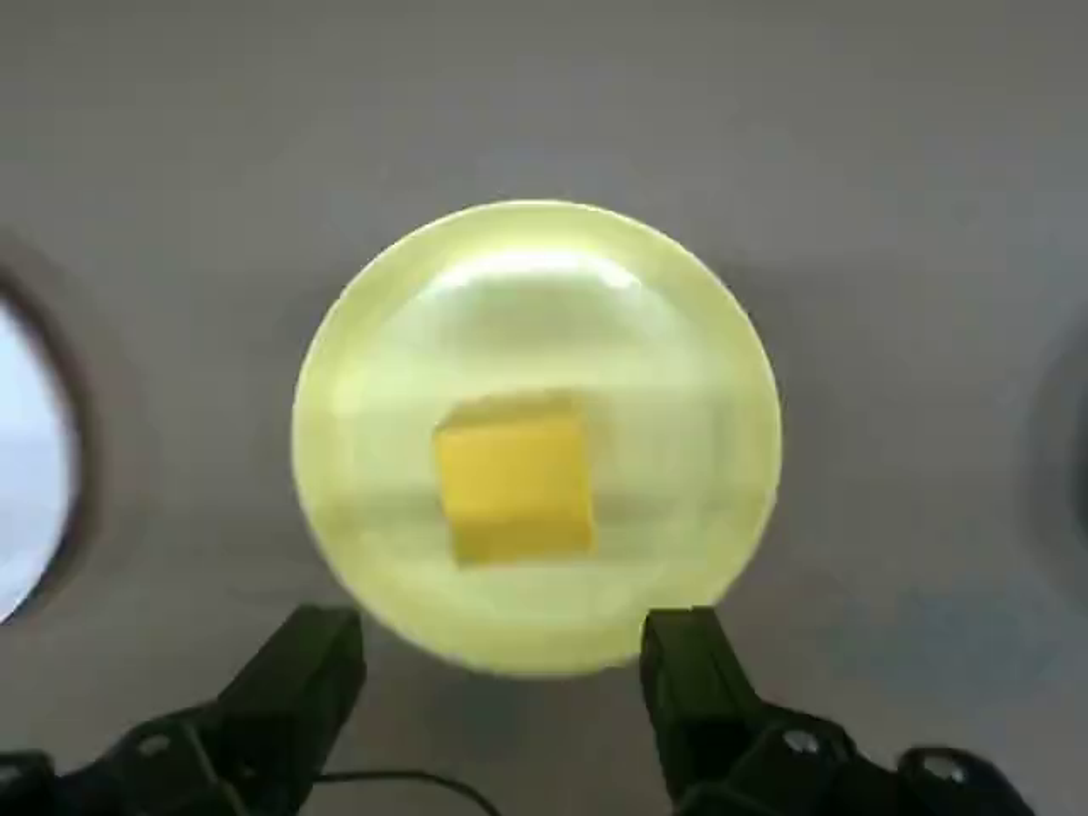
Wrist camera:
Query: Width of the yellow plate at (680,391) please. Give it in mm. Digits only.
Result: 186
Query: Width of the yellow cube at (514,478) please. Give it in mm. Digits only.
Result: 50
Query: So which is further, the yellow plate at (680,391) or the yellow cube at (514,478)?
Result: yellow plate
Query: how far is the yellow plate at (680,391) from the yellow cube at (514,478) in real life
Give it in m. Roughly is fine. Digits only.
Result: 0.08
